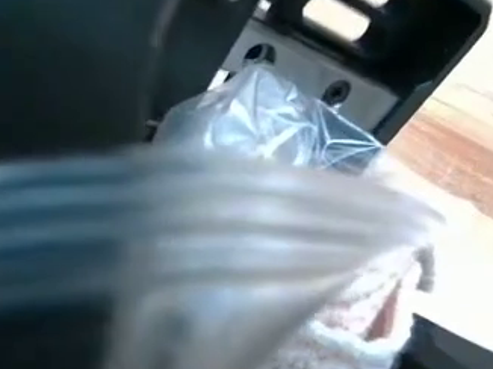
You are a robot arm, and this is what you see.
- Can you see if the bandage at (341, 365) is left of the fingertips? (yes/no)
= No.
